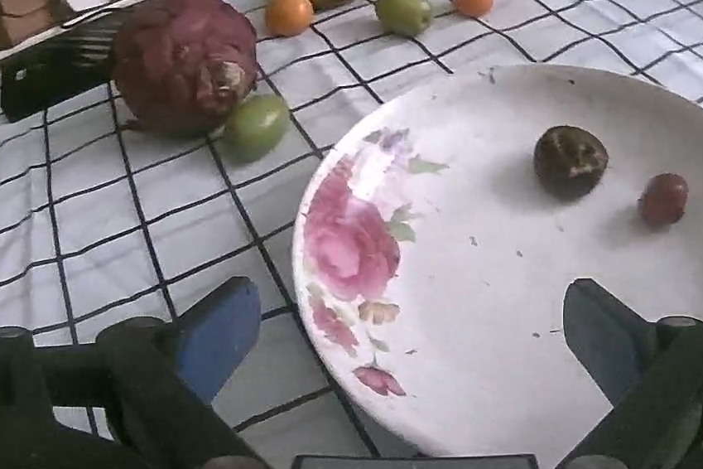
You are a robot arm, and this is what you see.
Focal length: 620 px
A grasp on the dark fruit at pixel (571, 161) requires a jaw opening of about 1.3 inches.
The estimated depth of the checked worktop from the camera is 11.1 inches.
The estimated depth of the red fruit at pixel (664, 199) from the camera is 9.6 inches.
